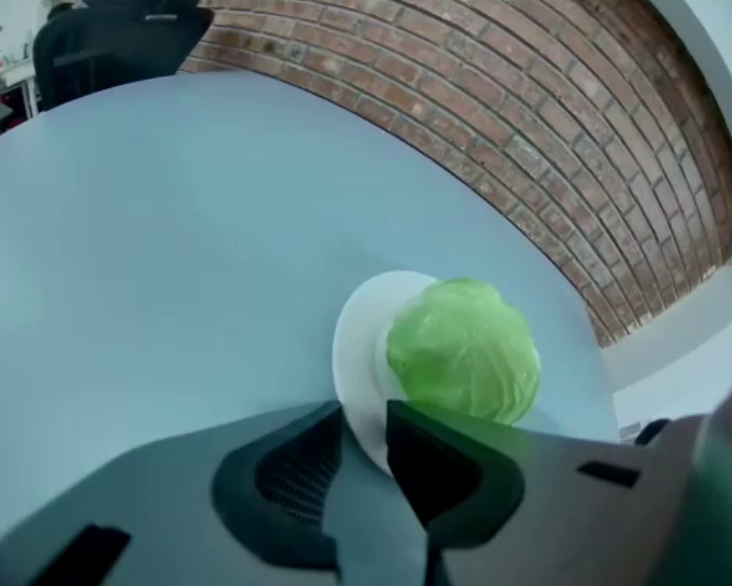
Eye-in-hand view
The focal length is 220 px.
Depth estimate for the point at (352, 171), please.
The camera is 26.7cm from the point at (352, 171).
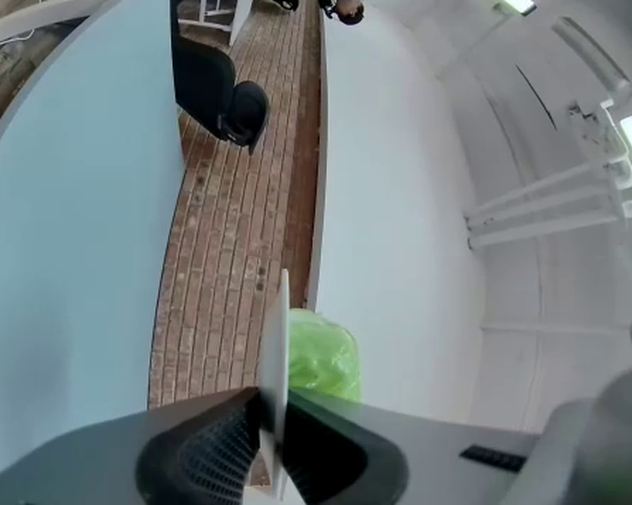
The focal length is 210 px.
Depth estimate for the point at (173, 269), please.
The camera is 74.0cm from the point at (173, 269).
